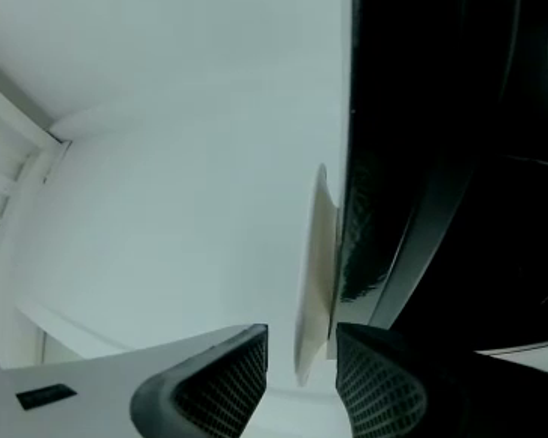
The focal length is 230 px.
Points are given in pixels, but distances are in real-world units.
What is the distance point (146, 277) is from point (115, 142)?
76.2cm

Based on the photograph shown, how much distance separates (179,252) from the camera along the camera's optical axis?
2.294ft

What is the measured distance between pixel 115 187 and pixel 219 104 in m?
0.570

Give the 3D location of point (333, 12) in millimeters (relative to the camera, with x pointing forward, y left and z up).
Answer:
(475, -147, 563)

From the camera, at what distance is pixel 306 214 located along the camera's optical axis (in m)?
0.639

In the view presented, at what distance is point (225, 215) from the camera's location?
70.0cm

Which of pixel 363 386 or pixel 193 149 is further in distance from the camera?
pixel 193 149

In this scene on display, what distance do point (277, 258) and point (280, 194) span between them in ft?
0.623

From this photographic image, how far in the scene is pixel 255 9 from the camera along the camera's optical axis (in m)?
0.509

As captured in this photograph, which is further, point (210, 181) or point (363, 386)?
point (210, 181)

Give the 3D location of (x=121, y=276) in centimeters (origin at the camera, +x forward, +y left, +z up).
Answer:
(73.2, 54.5, -20.2)

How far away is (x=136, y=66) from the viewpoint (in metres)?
0.733

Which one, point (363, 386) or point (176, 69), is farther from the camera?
point (176, 69)

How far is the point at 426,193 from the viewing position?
0.060m

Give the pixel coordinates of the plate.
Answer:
(313, 262)

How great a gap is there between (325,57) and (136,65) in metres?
0.717

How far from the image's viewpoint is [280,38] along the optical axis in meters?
0.577

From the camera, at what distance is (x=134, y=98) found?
34.53 inches
